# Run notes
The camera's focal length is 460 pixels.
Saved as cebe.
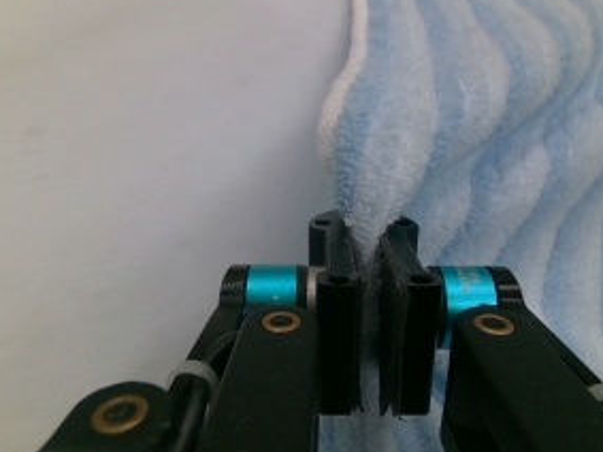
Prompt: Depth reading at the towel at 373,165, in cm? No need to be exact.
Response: Around 12 centimetres

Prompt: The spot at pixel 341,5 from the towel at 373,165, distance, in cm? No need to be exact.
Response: Around 10 centimetres

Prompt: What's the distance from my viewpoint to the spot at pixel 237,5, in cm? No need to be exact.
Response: Around 18 centimetres

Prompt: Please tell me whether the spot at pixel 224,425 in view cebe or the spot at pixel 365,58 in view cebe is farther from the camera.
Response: The spot at pixel 365,58 in view cebe

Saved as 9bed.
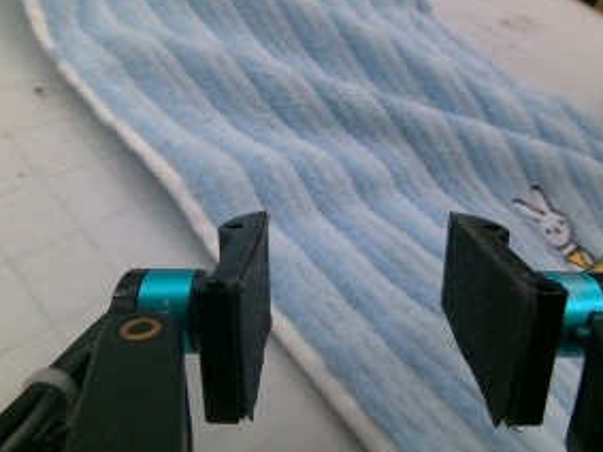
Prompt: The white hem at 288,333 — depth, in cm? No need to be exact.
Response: Around 13 centimetres

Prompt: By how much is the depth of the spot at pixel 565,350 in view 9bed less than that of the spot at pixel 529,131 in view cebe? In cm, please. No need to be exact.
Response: 8 centimetres

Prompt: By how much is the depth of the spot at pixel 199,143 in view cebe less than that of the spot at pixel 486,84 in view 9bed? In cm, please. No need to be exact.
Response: 10 centimetres

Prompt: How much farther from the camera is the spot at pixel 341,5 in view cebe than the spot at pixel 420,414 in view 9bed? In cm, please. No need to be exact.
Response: 5 centimetres

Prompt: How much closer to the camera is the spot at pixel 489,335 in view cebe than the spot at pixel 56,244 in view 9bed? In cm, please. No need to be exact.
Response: 6 centimetres

